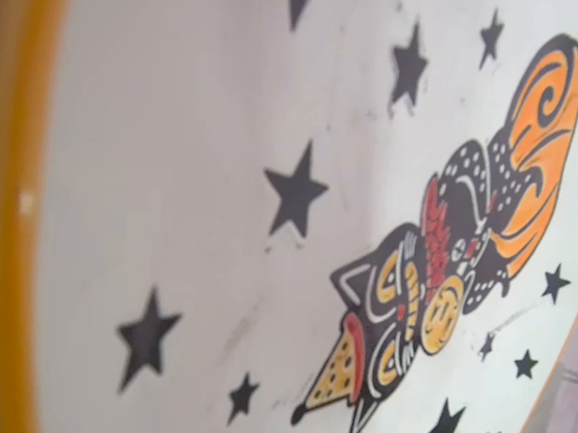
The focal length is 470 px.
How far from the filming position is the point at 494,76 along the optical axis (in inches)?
4.71

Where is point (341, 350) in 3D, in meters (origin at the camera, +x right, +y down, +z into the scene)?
(0.011, 0.028, 0.100)

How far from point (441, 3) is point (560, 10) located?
0.056 meters

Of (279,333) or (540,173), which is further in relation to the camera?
(540,173)

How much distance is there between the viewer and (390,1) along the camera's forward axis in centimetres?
8.4

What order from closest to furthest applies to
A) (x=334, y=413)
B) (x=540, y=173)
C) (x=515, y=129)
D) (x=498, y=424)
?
(x=334, y=413)
(x=515, y=129)
(x=540, y=173)
(x=498, y=424)

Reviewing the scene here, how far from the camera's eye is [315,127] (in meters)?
0.078

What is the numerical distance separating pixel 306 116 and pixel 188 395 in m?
0.043

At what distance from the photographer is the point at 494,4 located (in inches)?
4.31

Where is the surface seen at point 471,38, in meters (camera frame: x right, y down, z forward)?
(0.038, -0.034, 0.107)

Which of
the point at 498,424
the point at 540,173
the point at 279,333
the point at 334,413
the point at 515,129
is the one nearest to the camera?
the point at 279,333

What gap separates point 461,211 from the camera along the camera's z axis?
5.04 inches

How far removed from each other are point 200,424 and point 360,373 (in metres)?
0.051

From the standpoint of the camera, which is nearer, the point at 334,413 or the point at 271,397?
the point at 271,397

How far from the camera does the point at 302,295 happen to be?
8.5cm

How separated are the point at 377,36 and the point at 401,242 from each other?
43mm

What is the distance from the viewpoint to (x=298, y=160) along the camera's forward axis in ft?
0.250

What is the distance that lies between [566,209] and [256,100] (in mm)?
153

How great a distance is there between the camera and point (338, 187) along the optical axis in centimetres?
8.6

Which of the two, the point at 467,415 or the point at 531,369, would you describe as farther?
the point at 531,369

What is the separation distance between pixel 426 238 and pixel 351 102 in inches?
1.89

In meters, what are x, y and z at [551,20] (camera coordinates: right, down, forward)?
(0.067, -0.045, 0.129)

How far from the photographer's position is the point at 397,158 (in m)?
0.098
